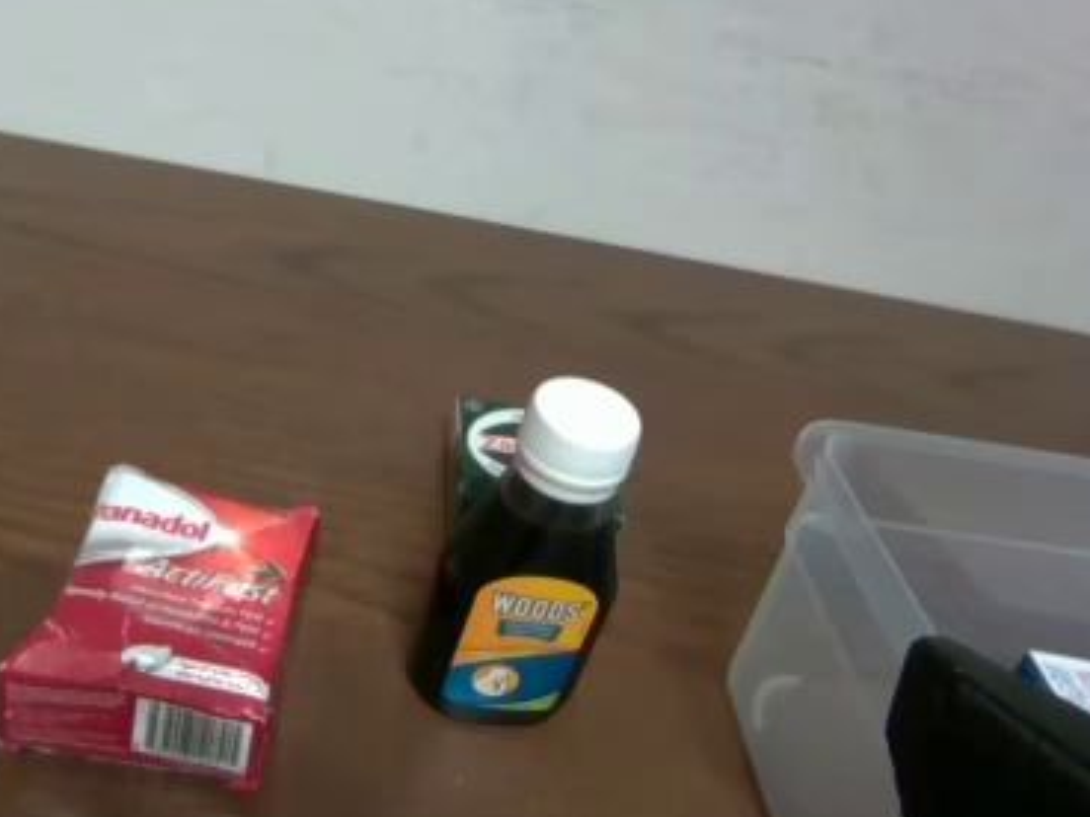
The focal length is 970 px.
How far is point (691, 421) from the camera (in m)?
0.468
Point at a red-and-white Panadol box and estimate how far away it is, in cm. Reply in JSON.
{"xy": [140, 676], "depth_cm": 24.6}
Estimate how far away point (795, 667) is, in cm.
28.2
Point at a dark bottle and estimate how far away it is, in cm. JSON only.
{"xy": [528, 563], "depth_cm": 25.9}
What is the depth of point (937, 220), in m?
0.608
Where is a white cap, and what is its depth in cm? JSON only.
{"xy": [579, 430], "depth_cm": 24.5}
